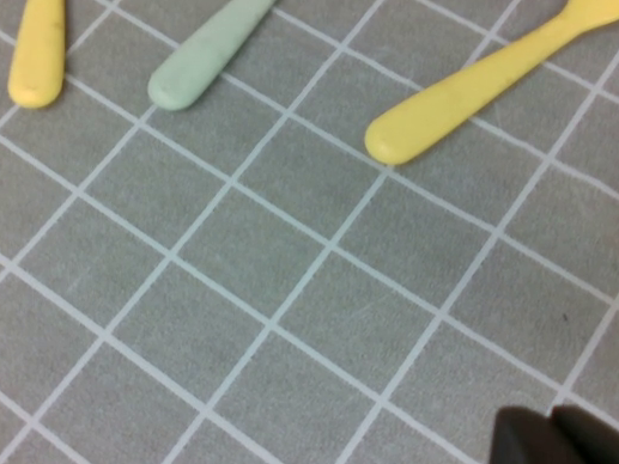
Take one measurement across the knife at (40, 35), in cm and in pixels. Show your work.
True span ≈ 2.0 cm
Edge pixels: (17, 32), (64, 39)
Span in pixels = √((64 - 17)² + (39 - 32)²) = 48 px
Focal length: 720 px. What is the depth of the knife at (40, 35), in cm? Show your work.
Depth = focal length × true span / span in pixels = 720 × 2.0 / 48 = 30.0 cm
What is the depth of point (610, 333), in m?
0.253
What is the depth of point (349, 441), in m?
0.245
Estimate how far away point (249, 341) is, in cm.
25.9
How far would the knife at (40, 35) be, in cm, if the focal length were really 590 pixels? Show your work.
Depth = focal length × true span / span in pixels = 590 × 2.0 / 48 = 24.6 cm
